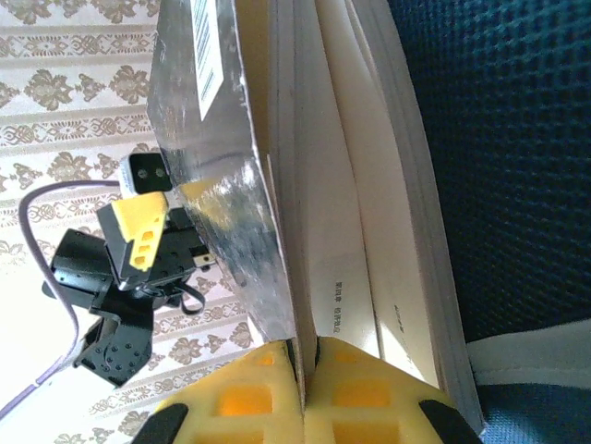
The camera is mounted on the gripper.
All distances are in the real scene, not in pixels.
The vector from the spot at pixel (245, 376) to the spot at pixel (386, 371) has a length of 3 centimeters.
By my estimate, the spot at pixel (245, 376) is 7 centimeters from the camera.
The camera sees the spot at pixel (62, 31) at a depth of 62 centimeters.
When the spot at pixel (156, 164) and the spot at pixel (322, 406) are compared by distance to the camera, the closer is the spot at pixel (322, 406).
The estimated depth of the spot at pixel (114, 366) from the camera is 38 centimeters.
The distance between the lens and the spot at pixel (152, 38) is 67 centimeters.
